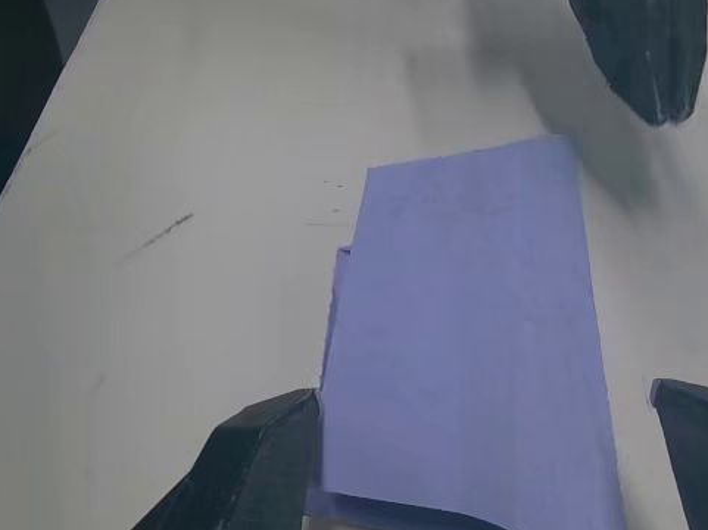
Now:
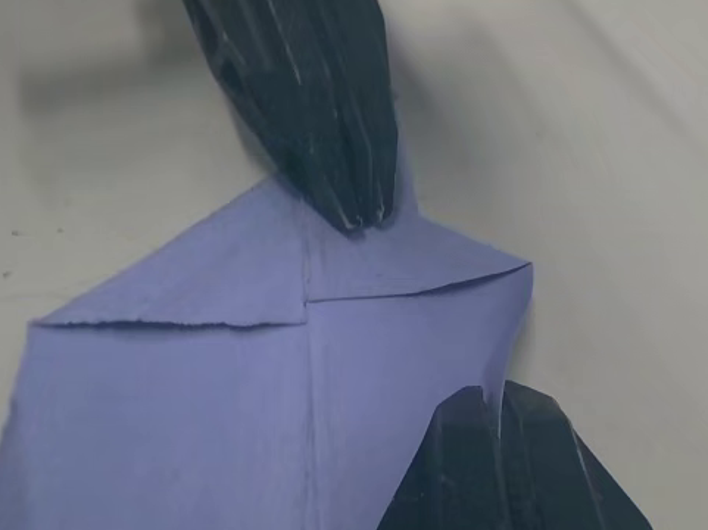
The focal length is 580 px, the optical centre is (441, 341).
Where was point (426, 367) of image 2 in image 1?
[613, 300]
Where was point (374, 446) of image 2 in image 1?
[576, 341]
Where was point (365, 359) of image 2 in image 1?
[572, 286]
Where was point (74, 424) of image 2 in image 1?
[384, 283]
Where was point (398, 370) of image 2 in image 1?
[594, 298]
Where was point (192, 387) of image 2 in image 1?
[459, 278]
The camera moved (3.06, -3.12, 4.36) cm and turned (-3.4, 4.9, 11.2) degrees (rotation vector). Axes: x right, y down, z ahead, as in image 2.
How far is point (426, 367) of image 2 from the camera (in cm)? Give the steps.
Same point in image 1: (613, 300)
Lens distortion: small
With the camera's turn undone = (613, 300) rotated by (3.4, -4.9, -11.2) degrees = (547, 239)
Parallax in y = 239 - 367 = -128 px
Pixels from centre = 239 - 341 = -102 px
Depth = (focal length × move down - pixels from centre × move ahead) / parallax = (580 × (-3.12) - (-102) × 4.36) / (-128) = (-1809.6 - (-444.72)) / (-128) = -1364.88 / (-128) = 10.7 cm
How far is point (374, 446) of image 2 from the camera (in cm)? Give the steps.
Same point in image 1: (576, 341)
Lens distortion: small
With the camera's turn undone = (576, 341) rotated by (3.4, -4.9, -11.2) degrees = (519, 286)
Parallax in y = 286 - 446 = -160 px
Pixels from centre = 286 - 341 = -55 px
Depth = (focal length × move down - pixels from centre × move ahead) / parallax = (580 × (-3.12) - (-55) × 4.36) / (-160) = (-1809.6 - (-239.8)) / (-160) = -1569.8 / (-160) = 9.8 cm
